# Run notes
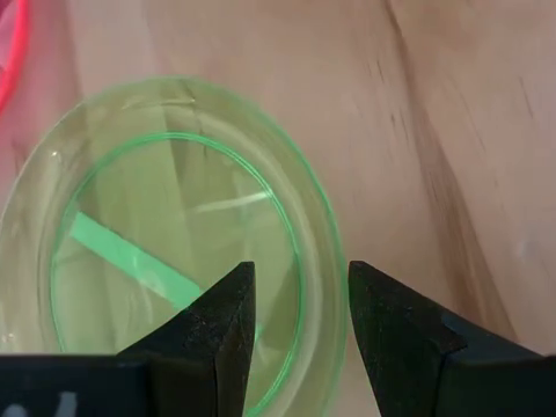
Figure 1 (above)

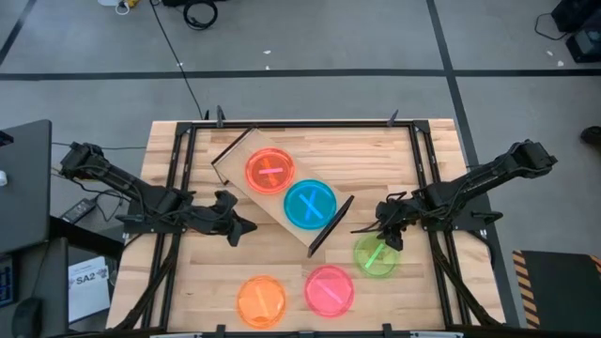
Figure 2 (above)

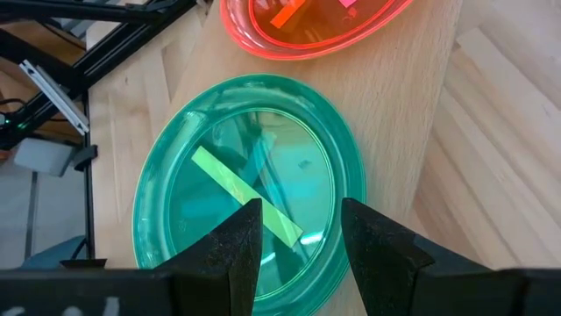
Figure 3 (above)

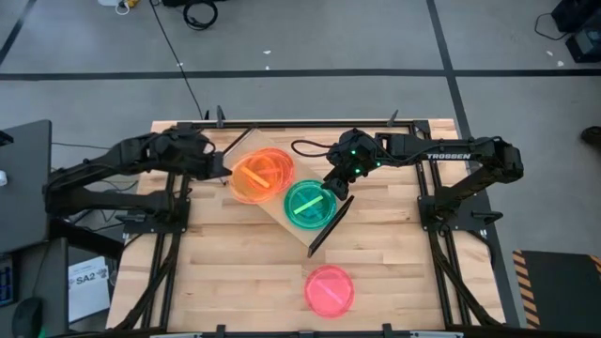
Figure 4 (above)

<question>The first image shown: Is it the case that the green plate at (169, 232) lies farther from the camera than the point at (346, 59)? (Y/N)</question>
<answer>Y.</answer>
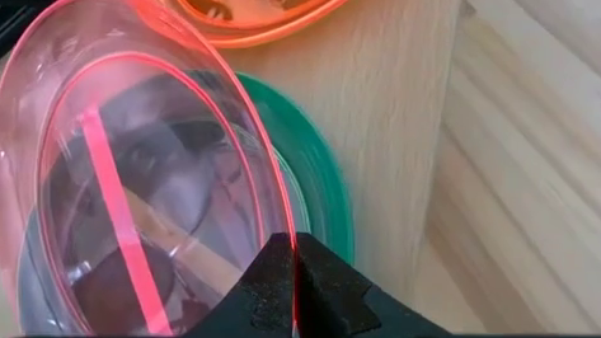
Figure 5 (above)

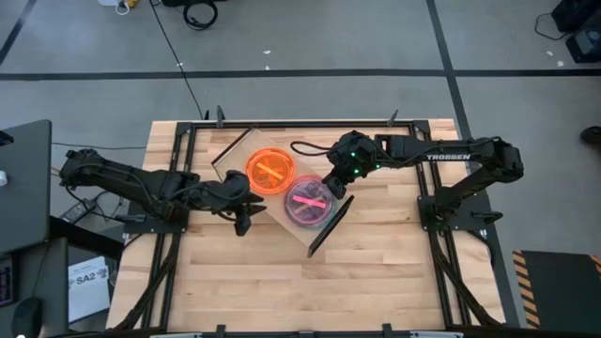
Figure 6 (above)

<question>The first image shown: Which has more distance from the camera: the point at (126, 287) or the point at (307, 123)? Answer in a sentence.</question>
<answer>Between the point at (126, 287) and the point at (307, 123), the one that lies farther from the camera is the point at (126, 287).</answer>
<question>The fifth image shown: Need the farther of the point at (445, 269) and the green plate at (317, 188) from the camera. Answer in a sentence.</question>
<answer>Out of the point at (445, 269) and the green plate at (317, 188), the one further from the camera is the point at (445, 269).</answer>
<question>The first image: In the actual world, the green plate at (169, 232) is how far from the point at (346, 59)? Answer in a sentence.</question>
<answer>The segment joining the green plate at (169, 232) and the point at (346, 59) has a length of 9.2 centimetres.</answer>
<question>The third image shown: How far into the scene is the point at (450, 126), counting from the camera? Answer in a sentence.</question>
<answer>The camera is separated from the point at (450, 126) by 27.7 centimetres.</answer>
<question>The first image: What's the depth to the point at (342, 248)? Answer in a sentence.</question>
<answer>The range from the camera to the point at (342, 248) is 12.5 centimetres.</answer>
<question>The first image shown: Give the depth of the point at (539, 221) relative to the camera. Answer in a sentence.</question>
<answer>The image puts the point at (539, 221) at a depth of 10.6 centimetres.</answer>
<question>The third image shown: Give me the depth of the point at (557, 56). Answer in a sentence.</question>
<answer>The point at (557, 56) lies at roughly 25.6 centimetres from the camera.</answer>
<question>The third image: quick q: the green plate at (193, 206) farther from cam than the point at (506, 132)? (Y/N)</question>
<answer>N.</answer>
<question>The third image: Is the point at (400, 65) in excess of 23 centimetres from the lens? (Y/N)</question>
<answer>N.</answer>
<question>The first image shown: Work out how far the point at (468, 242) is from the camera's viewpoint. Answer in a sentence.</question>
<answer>Along the camera's viewing axis, the point at (468, 242) is 11.2 centimetres out.</answer>
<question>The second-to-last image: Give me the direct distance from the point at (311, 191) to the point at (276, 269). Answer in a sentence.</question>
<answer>The segment joining the point at (311, 191) and the point at (276, 269) has a length of 7.1 centimetres.</answer>
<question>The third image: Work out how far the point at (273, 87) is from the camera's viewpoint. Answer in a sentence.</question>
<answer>Relative to the camera, the point at (273, 87) sits at a depth of 18.5 centimetres.</answer>
